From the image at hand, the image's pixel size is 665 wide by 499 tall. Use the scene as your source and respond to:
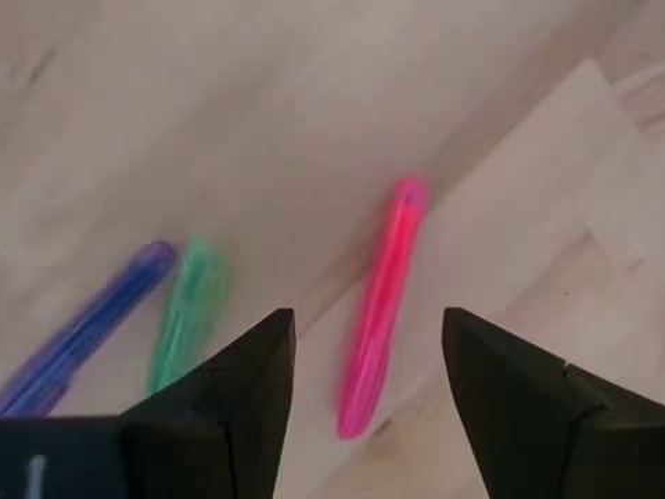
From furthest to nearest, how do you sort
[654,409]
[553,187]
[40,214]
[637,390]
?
[637,390] → [553,187] → [40,214] → [654,409]

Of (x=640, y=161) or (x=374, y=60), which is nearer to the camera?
(x=374, y=60)

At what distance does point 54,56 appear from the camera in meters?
0.118

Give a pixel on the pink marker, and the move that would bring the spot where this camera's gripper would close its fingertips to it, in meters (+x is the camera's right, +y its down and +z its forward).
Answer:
[380, 322], offset (0.005, 0.003, 0.035)

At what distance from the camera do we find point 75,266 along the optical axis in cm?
13.1

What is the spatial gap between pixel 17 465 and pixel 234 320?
0.356 feet

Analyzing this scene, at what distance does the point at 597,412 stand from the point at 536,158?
0.357 feet

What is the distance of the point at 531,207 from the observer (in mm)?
153

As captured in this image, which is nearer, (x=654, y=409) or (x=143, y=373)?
(x=654, y=409)

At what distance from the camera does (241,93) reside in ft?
0.422

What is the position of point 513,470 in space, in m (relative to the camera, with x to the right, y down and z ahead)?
(0.030, 0.037, 0.074)

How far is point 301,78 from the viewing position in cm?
13.1

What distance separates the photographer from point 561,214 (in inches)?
6.12

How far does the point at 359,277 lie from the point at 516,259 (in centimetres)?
5.6

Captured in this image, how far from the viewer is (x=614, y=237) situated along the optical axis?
16.2cm

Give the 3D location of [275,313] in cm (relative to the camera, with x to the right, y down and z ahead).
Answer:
(-1.3, 1.5, 10.1)

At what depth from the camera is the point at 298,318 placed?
147 mm
